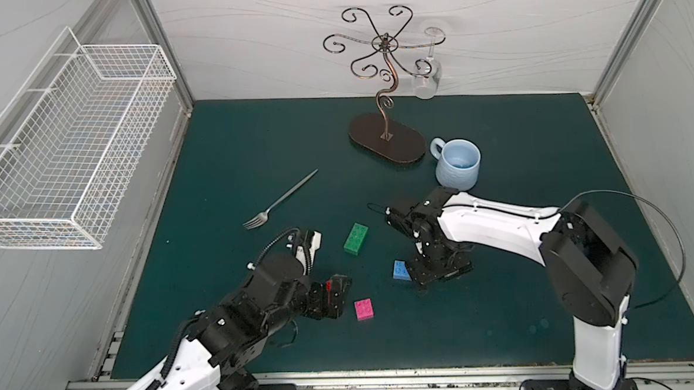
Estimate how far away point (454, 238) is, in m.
0.660
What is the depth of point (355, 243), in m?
0.944
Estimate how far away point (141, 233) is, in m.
1.022
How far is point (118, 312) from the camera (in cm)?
90.8
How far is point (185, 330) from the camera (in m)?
0.564
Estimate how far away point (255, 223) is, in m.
0.967
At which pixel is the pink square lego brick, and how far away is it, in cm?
(364, 308), 84.9 cm
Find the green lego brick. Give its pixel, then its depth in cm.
(354, 243), 94.3 cm
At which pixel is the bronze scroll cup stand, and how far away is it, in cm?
(379, 137), 113.1 cm
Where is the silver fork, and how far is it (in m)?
(258, 222), 0.975 m
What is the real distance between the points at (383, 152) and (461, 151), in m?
0.199
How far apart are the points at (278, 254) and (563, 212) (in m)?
0.389
